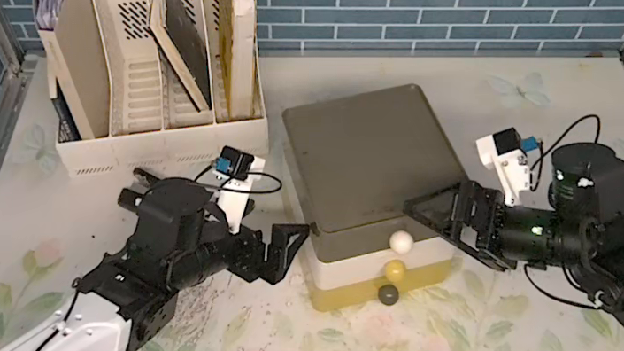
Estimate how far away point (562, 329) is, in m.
0.903
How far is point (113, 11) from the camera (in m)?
1.130
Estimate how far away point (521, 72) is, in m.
1.221
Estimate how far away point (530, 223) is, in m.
0.663
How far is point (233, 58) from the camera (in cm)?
100.2
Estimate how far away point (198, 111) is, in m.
1.135
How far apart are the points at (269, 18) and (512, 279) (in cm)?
60.9
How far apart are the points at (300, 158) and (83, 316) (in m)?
0.343
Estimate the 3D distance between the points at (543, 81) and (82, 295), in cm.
91.7
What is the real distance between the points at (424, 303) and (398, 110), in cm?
28.0
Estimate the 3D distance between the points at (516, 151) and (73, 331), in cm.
48.2
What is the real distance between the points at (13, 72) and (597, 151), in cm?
106.1
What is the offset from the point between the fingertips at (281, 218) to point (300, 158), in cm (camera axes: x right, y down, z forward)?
2.5, -7.7, -0.3
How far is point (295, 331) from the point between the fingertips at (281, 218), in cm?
17.9
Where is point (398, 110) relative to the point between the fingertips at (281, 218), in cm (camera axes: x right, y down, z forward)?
15.8, -13.8, 5.1
